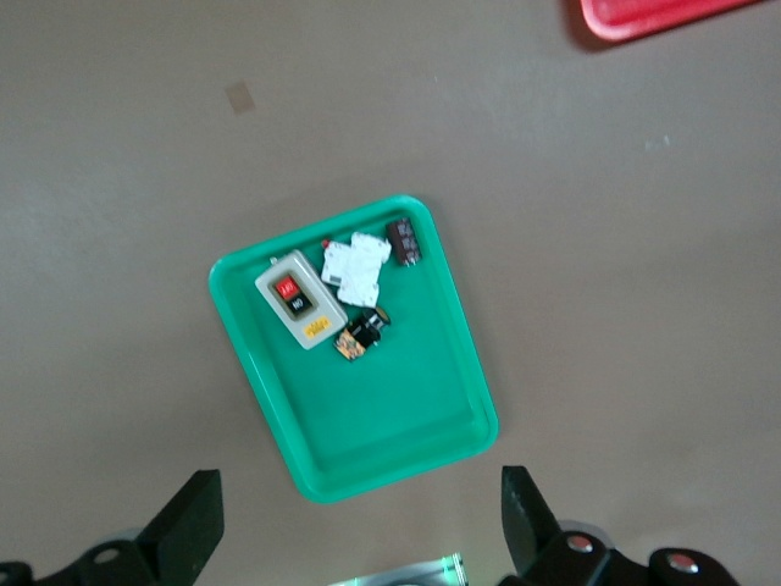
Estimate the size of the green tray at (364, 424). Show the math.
Physical span: about 32.9 cm
Opposite edges: (311, 225), (399, 479)
Span in the image = sqrt((399 - 311)^2 + (479 - 225)^2) = 269 px
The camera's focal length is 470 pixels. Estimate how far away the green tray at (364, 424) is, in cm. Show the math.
Depth = focal length * physical span / span in the image = 470 * 32.9 / 269 = 57.5 cm
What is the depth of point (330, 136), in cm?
52.5
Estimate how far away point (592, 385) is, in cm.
60.9
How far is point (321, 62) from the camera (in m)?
0.508
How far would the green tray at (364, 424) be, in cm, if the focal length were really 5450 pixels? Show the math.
Depth = focal length * physical span / span in the image = 5450 * 32.9 / 269 = 666.6 cm
